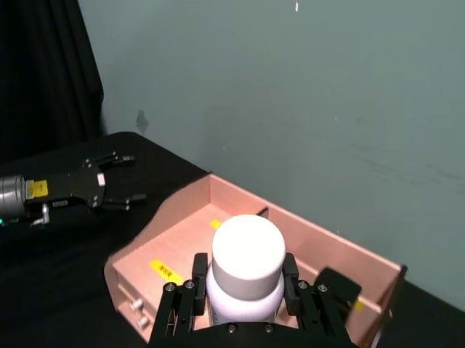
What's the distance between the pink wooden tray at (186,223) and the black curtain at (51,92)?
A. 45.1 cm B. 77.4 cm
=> B
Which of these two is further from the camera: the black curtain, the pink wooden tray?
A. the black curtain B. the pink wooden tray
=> A
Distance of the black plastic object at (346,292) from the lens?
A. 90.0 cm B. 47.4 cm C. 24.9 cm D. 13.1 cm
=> C
